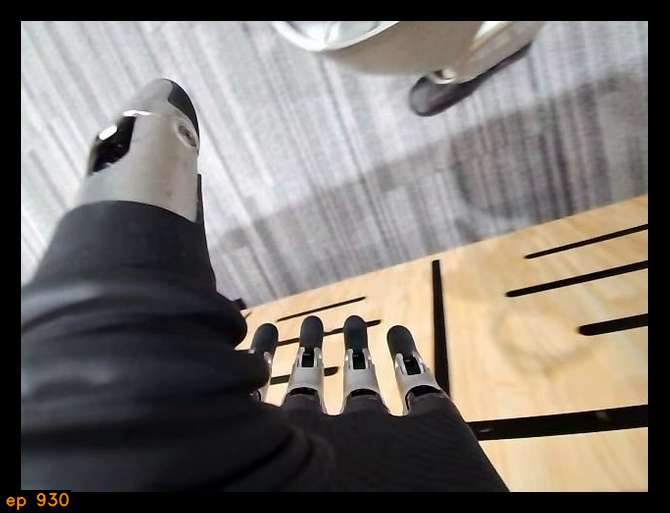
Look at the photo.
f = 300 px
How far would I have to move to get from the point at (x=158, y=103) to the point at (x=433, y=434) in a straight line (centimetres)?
Approx. 11.8 cm.
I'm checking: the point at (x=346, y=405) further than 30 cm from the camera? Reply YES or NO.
NO.
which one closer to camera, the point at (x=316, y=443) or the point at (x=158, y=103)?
The point at (x=316, y=443).
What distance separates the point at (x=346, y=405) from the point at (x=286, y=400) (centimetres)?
Approx. 2.5 cm.
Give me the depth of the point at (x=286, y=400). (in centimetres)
Approx. 11.9 cm.
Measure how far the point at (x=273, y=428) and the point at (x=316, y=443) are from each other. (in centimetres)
Approx. 1.2 cm.
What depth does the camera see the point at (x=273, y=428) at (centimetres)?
Approx. 5.6 cm.
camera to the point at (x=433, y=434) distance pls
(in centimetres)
Approx. 7.5 cm.
